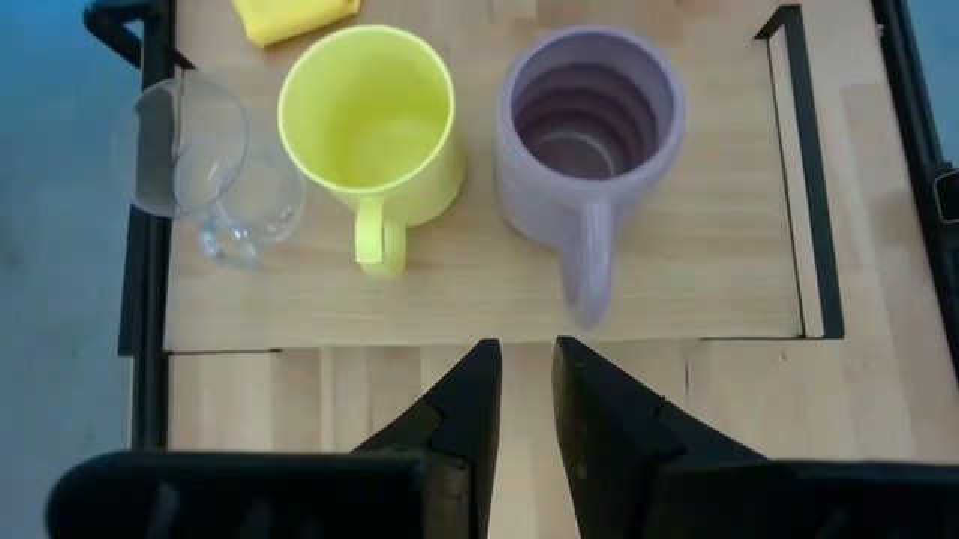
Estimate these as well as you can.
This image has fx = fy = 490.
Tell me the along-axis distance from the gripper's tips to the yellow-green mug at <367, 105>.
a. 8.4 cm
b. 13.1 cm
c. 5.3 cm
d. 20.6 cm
d.
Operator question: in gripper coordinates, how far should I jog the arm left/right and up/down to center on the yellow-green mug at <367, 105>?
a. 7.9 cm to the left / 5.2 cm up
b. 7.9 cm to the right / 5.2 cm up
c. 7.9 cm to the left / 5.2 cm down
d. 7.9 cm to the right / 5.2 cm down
a.
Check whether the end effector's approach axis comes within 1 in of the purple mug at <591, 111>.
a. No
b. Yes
a.
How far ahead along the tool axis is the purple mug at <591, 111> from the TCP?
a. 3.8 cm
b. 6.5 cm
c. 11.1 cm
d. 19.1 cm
d.
